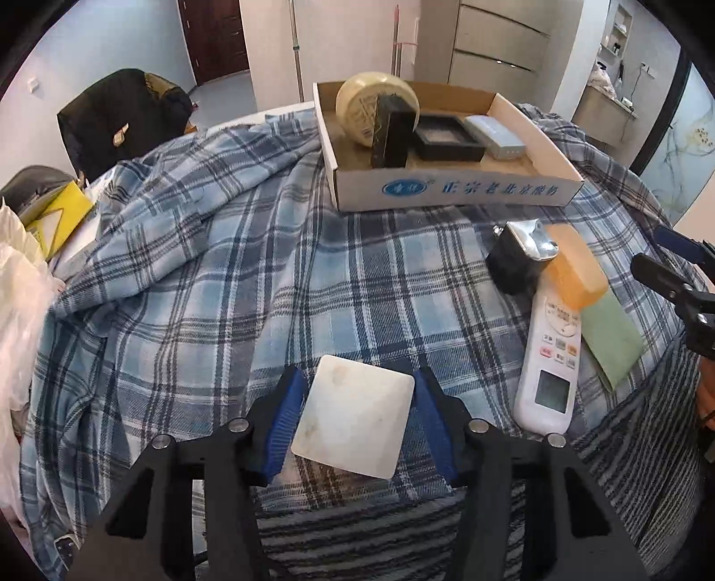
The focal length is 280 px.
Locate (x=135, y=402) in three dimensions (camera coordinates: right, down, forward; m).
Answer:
(-0.129, 0.059, 0.113)

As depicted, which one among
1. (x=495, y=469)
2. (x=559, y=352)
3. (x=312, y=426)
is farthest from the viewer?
(x=559, y=352)

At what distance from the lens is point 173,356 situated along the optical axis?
0.441 feet

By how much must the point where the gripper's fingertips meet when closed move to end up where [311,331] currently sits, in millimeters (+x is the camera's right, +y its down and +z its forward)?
(-25, -18, 18)

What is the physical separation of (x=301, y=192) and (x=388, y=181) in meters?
0.069

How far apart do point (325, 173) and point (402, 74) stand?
157.6 centimetres

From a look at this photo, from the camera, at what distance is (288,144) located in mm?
229

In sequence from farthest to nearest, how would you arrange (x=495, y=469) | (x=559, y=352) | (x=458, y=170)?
(x=458, y=170)
(x=559, y=352)
(x=495, y=469)

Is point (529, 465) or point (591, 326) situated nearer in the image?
point (529, 465)

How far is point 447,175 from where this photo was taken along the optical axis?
165 mm

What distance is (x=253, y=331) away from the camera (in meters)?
0.149

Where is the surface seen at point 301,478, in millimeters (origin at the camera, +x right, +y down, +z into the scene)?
(-27, 86, 112)

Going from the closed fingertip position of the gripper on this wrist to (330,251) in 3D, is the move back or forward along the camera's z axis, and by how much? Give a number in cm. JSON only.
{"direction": "forward", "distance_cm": 4.1}

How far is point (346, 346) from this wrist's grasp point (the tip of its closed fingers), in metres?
0.019

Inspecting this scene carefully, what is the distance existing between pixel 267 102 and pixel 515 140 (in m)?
1.567

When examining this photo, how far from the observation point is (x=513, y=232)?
13.6 centimetres

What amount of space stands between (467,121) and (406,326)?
0.842 ft

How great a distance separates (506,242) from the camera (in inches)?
5.67

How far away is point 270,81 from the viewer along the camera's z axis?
3.622ft

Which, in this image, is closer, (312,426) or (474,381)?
(312,426)

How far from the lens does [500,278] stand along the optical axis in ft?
0.526

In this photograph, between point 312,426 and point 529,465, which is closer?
point 529,465

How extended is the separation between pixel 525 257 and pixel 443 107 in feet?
0.863

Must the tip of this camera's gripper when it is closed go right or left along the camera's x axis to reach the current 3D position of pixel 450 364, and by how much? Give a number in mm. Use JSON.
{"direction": "right", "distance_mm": 50}

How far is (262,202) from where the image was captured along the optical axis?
0.658ft

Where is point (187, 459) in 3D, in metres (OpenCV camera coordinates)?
(-0.048, 0.045, 0.058)

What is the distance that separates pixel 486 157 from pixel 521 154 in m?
0.052
